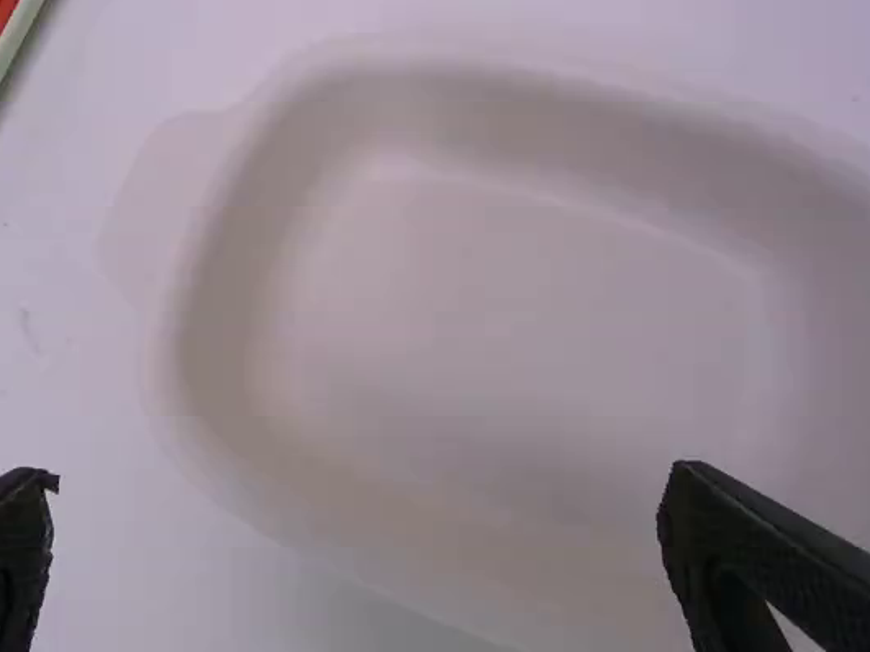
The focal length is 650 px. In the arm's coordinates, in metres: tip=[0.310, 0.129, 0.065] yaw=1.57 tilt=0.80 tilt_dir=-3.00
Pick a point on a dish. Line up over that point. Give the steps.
Dish: at (485, 87)
Where the gripper would land: (411, 498)
Gap right in the picture ~ 0.029 m
Gap up in the picture ~ 0.115 m
Picture right, in the arm's axes = (cos(yaw), sin(yaw)) = (cos(1.57), sin(1.57)) = (0.001, 1.000)
Picture up, in the arm's axes = (-sin(yaw), cos(yaw)) = (-1.000, 0.001)
Move = gap right * picture right + gap up * picture up = 0.029 * (0.001, 1.000) + 0.115 * (-1.000, 0.001) = (-0.115, 0.029) m
Target = tip + move = (0.310, 0.129) + (-0.115, 0.029) = (0.195, 0.158) m
Length of the move = sqrt((-0.115)**2 + 0.029**2) = 0.119 m
Lined up to begin with (within 0.02 m)? 0.119 >= 0.02, so no
